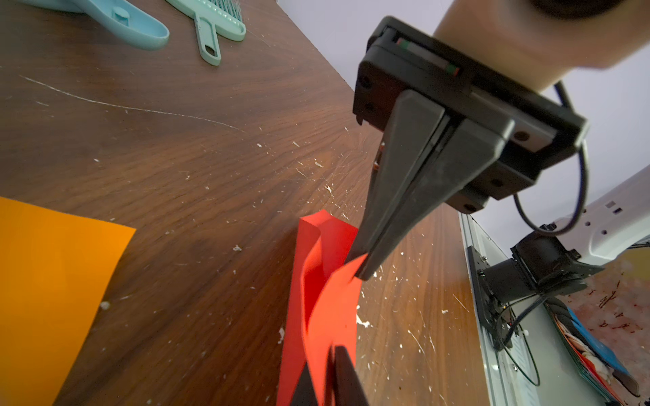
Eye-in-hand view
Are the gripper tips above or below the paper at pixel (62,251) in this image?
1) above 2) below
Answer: 2
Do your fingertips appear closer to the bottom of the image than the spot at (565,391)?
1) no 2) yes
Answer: 1
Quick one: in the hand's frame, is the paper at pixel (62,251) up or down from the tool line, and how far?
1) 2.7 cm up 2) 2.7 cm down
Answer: 1
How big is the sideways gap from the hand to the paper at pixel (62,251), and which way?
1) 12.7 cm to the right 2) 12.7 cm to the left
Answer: 2
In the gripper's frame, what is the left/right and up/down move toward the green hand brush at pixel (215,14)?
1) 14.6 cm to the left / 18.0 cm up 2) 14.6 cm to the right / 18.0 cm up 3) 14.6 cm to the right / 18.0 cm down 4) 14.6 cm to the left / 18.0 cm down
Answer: 1
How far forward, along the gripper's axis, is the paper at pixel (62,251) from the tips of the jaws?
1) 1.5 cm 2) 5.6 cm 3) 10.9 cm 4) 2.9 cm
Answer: 4
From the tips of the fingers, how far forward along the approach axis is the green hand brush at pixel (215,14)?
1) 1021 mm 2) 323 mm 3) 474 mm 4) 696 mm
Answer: 2
